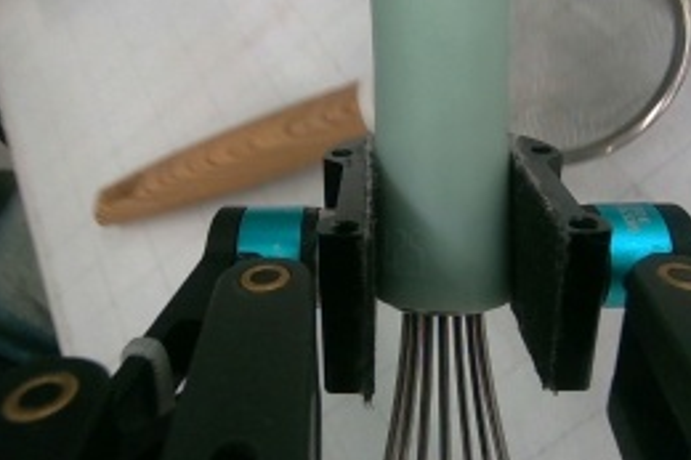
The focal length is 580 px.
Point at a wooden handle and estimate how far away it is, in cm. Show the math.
Pixel: (269, 147)
Edge pixels: (219, 137), (239, 187)
Span in pixels = √((239 − 219)² + (187 − 137)²) = 54 px
Physical span ≈ 1.7 cm
Distance from the camera = focal length × physical span ÷ span in pixels = 580 × 1.7 ÷ 54 = 18.3 cm
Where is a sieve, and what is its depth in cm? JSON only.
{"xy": [601, 11], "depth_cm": 17.7}
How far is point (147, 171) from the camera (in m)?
0.205
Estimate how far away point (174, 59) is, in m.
0.246
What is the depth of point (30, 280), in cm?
34.0
